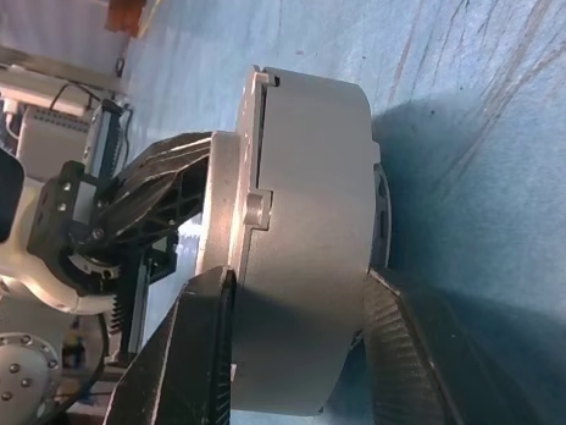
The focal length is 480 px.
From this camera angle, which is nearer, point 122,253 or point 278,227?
point 278,227

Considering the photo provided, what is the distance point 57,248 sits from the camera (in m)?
0.187

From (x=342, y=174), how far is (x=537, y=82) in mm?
44

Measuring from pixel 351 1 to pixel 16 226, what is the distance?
161mm

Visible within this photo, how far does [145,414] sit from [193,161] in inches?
3.72

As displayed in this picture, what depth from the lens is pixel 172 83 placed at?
19.56 inches

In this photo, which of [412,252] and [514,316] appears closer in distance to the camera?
[514,316]

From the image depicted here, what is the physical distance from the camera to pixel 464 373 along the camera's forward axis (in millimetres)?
66

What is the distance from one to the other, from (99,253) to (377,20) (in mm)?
134

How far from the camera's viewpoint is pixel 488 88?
11.4 centimetres

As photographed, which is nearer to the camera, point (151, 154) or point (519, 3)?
point (519, 3)

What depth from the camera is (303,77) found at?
0.379ft

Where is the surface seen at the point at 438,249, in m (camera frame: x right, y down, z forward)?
(0.036, 0.009, 0.117)

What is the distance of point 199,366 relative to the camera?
67mm

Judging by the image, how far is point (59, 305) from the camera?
20.3 centimetres

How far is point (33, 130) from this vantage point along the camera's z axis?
0.835 m

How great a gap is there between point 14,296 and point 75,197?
0.334 feet

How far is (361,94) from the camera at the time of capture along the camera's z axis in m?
0.113

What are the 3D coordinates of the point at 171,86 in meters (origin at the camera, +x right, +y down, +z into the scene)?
(-0.119, -0.133, 0.505)

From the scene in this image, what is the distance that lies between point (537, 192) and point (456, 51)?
4.7cm

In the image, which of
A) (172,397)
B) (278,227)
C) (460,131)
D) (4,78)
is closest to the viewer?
(172,397)

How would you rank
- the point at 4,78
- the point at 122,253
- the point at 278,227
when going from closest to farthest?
the point at 278,227
the point at 122,253
the point at 4,78

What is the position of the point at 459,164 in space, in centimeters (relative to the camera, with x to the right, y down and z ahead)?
(4.1, -1.1, 11.7)
